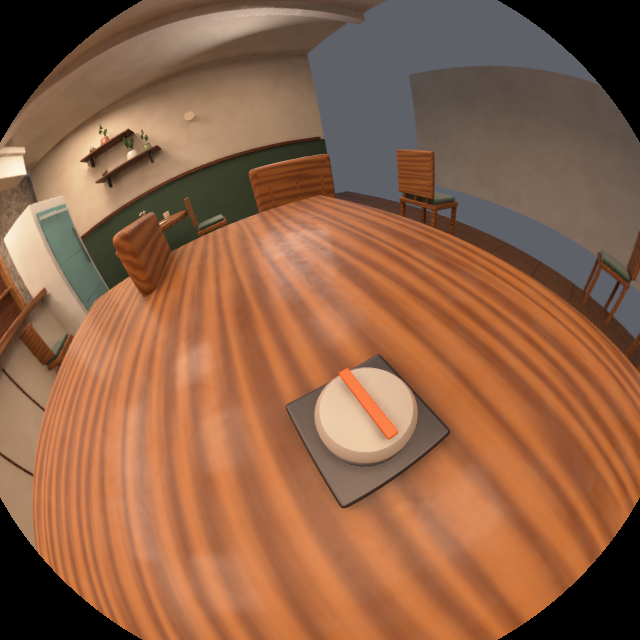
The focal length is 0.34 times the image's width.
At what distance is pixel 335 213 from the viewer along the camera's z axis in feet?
2.048

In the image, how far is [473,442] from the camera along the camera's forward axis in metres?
0.139

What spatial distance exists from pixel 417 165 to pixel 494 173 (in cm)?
364.8

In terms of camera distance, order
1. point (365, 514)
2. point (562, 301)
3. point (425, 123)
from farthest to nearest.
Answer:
point (425, 123), point (562, 301), point (365, 514)

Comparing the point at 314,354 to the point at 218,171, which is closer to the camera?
the point at 314,354

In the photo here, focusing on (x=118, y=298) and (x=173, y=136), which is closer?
(x=118, y=298)

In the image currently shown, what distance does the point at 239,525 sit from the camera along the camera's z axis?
0.387 feet

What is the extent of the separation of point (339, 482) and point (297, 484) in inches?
1.54

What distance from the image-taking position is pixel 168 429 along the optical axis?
191 mm

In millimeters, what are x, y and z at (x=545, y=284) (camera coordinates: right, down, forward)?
(2116, -333, 1272)

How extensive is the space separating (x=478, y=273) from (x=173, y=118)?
13.639ft

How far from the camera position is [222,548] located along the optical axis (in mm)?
99

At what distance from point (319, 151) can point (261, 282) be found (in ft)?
13.565

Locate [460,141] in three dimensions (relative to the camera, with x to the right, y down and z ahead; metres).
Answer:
(3.117, -3.961, 3.029)

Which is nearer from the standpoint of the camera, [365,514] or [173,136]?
[365,514]

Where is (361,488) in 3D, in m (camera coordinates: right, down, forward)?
(0.030, 0.121, 0.125)

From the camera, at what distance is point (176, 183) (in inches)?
97.27

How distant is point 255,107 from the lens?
7.454ft

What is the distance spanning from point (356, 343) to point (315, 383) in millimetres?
66

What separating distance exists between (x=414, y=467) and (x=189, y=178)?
13.011 feet

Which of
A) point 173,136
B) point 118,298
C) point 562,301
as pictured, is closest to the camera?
point 562,301

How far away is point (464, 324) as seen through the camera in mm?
237

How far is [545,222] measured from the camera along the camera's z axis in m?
2.320
